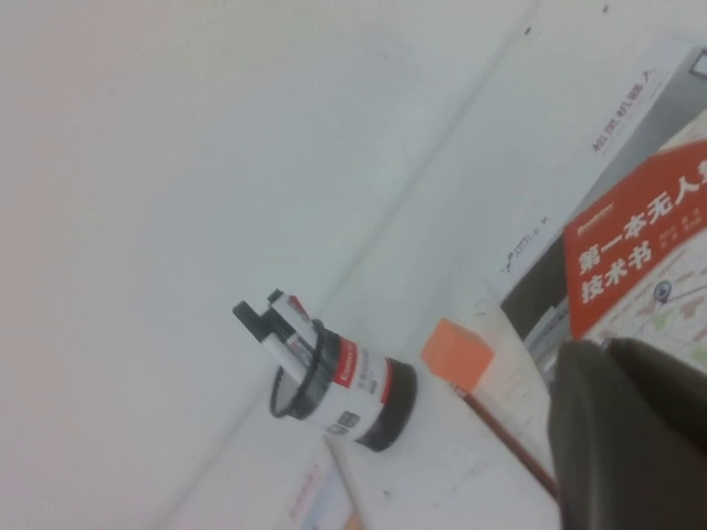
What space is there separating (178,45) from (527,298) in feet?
1.679

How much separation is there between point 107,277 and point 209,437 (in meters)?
0.312

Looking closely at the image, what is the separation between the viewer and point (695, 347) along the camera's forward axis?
1.029 ft

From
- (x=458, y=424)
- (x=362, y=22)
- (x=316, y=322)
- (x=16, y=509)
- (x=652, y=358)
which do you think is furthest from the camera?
(x=16, y=509)

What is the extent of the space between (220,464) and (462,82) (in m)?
0.695

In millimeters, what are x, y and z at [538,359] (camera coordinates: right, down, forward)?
(129, 58, 447)

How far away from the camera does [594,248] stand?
41.7 cm

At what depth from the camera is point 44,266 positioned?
2.910 feet

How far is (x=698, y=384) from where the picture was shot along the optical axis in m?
0.098

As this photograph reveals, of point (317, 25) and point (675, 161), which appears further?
point (317, 25)

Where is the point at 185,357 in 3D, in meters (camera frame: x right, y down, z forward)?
(-0.234, 0.125, 0.983)

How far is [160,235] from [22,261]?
0.595ft

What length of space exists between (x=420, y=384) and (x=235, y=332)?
0.436 m

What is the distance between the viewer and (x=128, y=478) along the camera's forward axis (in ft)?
3.549

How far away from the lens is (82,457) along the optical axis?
3.435ft

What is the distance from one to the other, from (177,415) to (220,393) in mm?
78

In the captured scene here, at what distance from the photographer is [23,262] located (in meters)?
0.882

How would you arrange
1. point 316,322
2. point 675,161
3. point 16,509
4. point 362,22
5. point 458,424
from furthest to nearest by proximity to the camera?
point 16,509
point 362,22
point 316,322
point 458,424
point 675,161

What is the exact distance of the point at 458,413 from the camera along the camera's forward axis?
0.515 meters

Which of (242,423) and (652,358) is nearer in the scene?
(652,358)

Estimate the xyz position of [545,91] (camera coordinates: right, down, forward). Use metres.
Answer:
(0.188, -0.170, 0.630)

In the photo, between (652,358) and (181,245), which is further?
(181,245)

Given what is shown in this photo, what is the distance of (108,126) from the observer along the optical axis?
807mm
